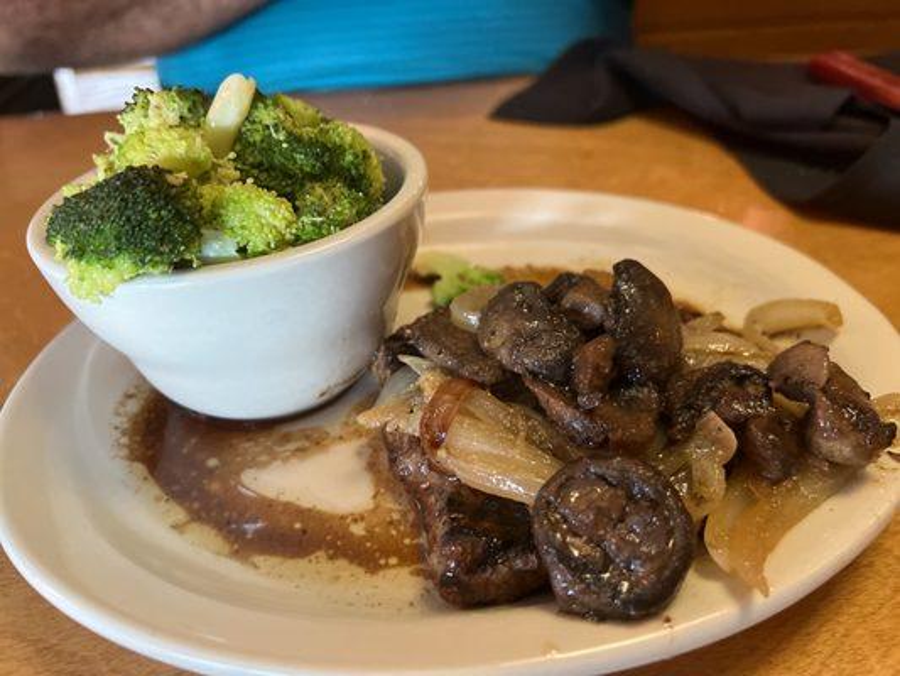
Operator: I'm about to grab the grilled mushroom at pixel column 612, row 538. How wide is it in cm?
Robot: The grilled mushroom at pixel column 612, row 538: about 4.1 cm.
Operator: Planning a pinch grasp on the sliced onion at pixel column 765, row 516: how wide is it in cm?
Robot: Just about 2.0 cm.
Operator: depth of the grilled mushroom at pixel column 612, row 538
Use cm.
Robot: Close to 33.2 cm.
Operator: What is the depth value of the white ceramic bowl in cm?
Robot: Approximately 38.3 cm.
